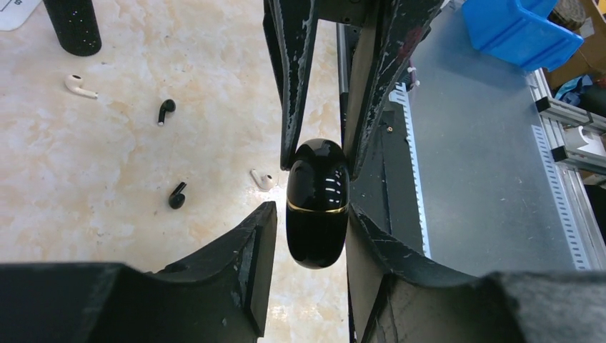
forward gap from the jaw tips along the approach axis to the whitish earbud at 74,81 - 19.0 centimeters
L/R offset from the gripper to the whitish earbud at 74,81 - 23.9 centimeters to the left
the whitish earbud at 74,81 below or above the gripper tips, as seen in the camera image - above
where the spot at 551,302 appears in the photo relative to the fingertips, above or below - below
